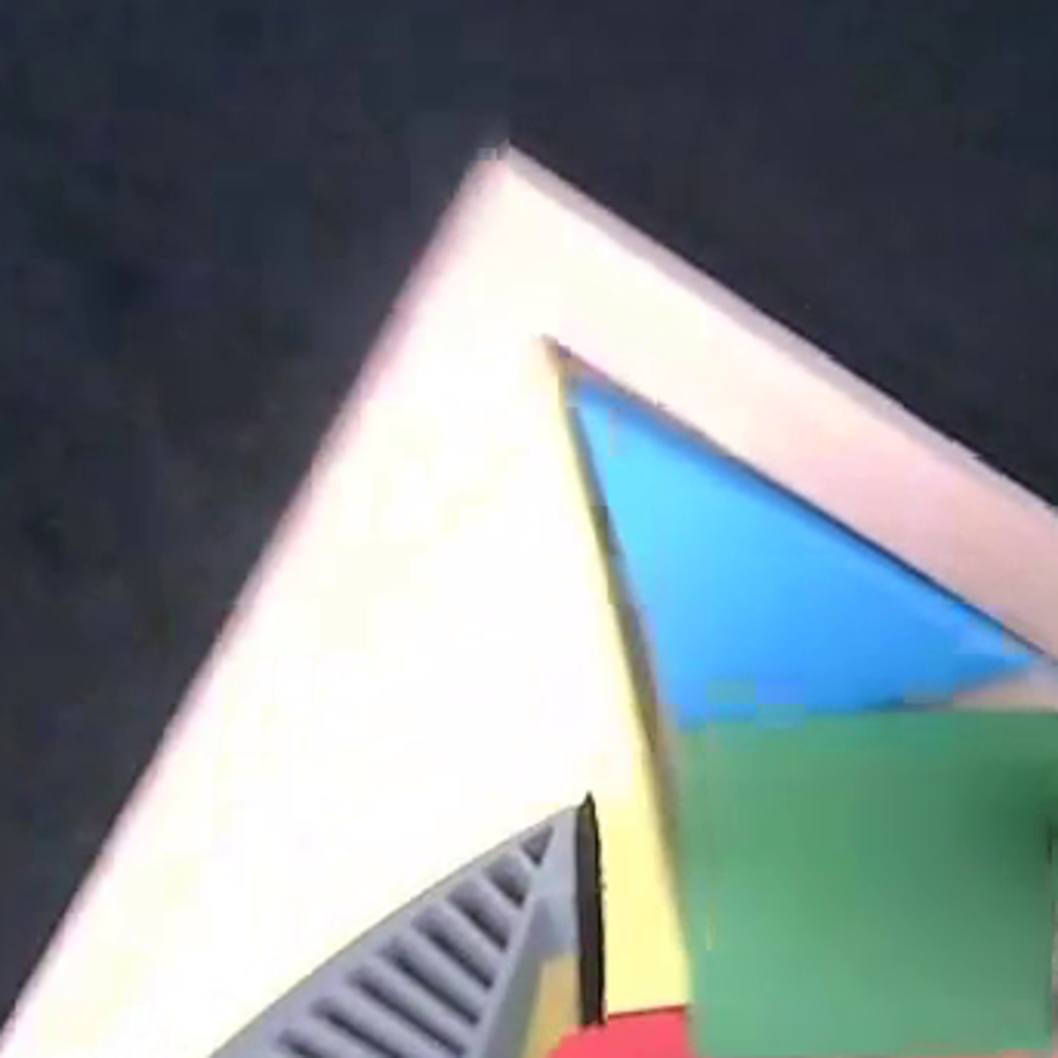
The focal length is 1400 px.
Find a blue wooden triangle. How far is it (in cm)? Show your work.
Pixel: (769, 578)
Edge pixels: (686, 726), (818, 510)
Apparent size = sqrt((818 - 686)**2 + (726 - 510)**2) = 253 px
Real size ~ 2.5 cm
Distance from the camera = focal length * real size / apparent size = 1400 * 2.5 / 253 = 13.8 cm
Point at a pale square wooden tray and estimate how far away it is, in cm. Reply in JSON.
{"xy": [384, 578], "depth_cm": 12.9}
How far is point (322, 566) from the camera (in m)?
0.129
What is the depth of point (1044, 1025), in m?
0.138
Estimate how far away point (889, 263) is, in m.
0.119
